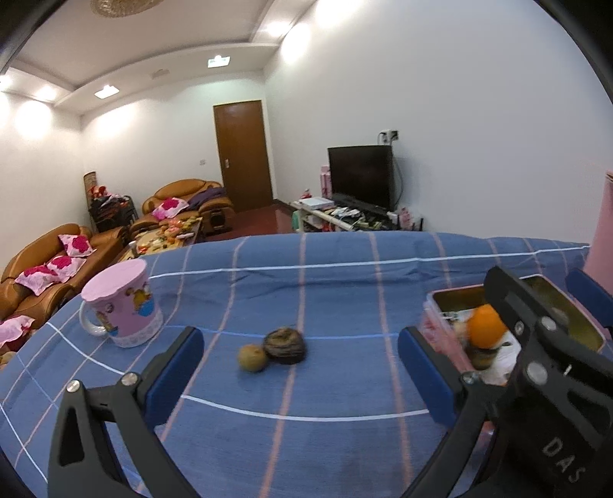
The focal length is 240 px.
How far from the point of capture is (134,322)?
0.724 feet

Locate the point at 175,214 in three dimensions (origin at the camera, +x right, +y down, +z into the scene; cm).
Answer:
(-169.9, -65.0, 286.1)

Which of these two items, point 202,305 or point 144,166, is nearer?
point 202,305

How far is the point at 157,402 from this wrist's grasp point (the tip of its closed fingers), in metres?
0.09

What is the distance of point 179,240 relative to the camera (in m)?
1.67

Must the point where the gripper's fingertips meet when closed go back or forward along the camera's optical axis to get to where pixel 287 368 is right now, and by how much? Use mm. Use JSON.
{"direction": "forward", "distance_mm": 68}

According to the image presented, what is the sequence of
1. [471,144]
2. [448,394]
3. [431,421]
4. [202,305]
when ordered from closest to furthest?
[448,394] → [431,421] → [202,305] → [471,144]

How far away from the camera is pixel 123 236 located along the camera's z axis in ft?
8.54

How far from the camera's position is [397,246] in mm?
275

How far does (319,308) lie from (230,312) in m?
0.11

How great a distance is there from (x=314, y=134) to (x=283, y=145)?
1.12 m

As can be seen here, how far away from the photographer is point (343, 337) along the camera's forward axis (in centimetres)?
22.7

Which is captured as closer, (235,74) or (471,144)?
(471,144)

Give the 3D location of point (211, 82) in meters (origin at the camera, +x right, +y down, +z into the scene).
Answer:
(-1.582, -3.214, 3.080)

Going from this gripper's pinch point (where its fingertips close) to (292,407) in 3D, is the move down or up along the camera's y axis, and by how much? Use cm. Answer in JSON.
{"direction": "down", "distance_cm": 8.0}

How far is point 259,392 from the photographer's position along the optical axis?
0.17 m

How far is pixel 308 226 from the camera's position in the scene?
228.1 centimetres

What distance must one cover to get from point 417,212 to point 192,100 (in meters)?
4.04

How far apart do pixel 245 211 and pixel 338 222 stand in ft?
9.58

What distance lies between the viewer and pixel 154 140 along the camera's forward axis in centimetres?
308.3

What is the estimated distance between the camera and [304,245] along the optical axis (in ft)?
0.99

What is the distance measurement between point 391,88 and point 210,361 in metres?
1.78

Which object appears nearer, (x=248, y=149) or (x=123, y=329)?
(x=123, y=329)

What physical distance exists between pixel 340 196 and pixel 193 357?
2.02m

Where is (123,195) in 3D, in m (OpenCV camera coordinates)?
(-3.075, -1.159, 3.148)

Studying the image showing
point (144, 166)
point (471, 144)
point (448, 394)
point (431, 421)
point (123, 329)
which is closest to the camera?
point (448, 394)

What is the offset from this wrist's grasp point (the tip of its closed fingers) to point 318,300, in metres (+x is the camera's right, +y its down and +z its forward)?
(0.022, 0.009, 0.134)
